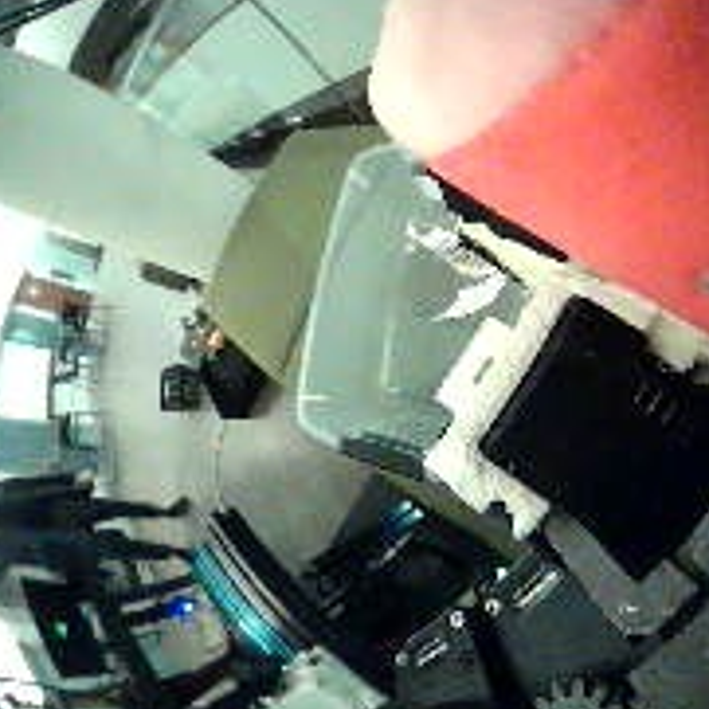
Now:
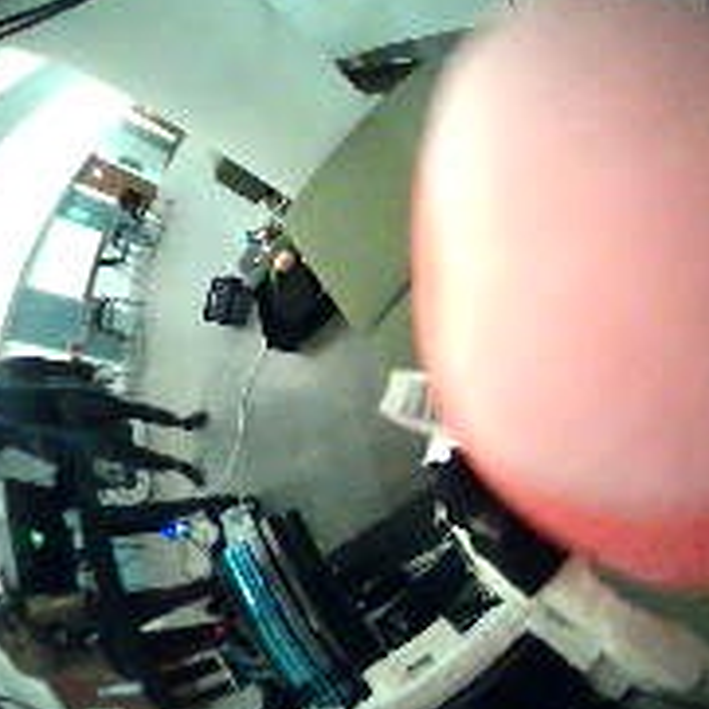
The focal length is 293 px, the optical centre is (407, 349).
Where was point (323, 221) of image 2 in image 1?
[234, 297]
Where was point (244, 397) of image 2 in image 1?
[215, 473]
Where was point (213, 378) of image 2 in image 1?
[183, 463]
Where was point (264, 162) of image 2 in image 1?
[177, 257]
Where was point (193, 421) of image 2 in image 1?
[177, 507]
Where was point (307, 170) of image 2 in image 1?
[216, 255]
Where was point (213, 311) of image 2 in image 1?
[168, 400]
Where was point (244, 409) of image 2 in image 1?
[218, 484]
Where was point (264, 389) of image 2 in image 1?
[228, 461]
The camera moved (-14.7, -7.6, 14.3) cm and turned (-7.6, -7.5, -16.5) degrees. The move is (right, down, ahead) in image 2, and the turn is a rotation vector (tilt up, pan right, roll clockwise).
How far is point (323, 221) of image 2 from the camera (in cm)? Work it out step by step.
Match in image 1: (234, 297)
Lens distortion: too large to triangulate
Depth by eye ≈ 75.3 cm
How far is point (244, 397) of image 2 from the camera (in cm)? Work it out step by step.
Match in image 1: (215, 473)
Lens distortion: too large to triangulate
Depth by eye ≈ 154.5 cm
